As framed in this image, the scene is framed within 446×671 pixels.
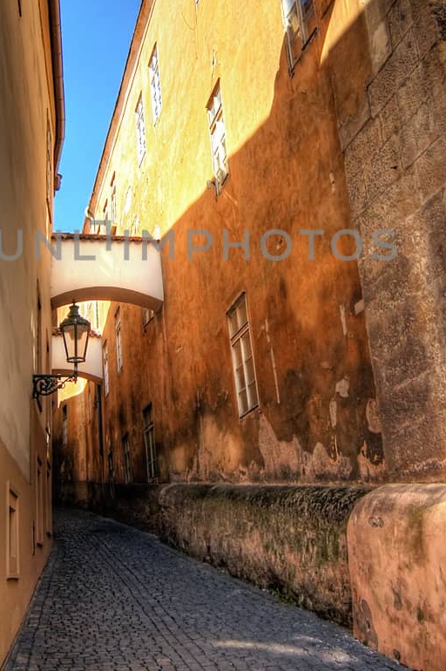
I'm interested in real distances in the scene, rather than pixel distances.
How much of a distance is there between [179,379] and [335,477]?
251 inches

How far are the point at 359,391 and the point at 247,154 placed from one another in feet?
12.7

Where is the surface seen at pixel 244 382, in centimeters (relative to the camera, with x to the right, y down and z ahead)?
(26, 55, 951)

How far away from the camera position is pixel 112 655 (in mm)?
5405

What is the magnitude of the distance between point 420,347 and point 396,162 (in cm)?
125

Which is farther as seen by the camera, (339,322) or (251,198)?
(251,198)

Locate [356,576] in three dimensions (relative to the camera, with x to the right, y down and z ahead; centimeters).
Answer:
(84, 151, 511)

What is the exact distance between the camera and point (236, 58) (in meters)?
9.36

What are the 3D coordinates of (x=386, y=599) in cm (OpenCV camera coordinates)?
(95, 153, 474)

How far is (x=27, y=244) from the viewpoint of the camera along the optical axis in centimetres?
796

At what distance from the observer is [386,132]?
5.22m

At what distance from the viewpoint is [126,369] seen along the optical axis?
17880 millimetres

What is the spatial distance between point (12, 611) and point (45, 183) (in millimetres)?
8372

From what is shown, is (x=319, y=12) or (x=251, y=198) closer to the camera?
(x=319, y=12)

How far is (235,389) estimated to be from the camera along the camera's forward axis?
9.83 m

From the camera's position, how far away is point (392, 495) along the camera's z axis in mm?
4910

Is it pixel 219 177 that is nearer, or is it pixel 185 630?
pixel 185 630

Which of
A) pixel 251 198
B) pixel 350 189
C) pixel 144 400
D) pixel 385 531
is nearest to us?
pixel 385 531

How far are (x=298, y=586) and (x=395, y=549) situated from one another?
79.3 inches

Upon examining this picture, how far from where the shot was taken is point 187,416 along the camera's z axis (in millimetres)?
12353

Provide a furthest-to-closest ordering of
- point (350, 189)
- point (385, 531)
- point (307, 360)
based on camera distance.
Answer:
1. point (307, 360)
2. point (350, 189)
3. point (385, 531)

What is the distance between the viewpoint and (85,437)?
2513cm

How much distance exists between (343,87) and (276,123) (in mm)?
2172
